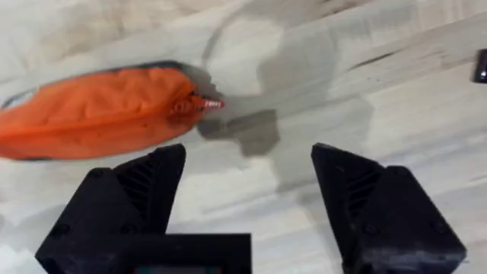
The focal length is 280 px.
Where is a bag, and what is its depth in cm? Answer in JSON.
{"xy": [90, 114], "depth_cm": 22.7}
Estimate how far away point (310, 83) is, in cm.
30.3
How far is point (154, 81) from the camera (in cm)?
24.7
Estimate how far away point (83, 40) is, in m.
0.299
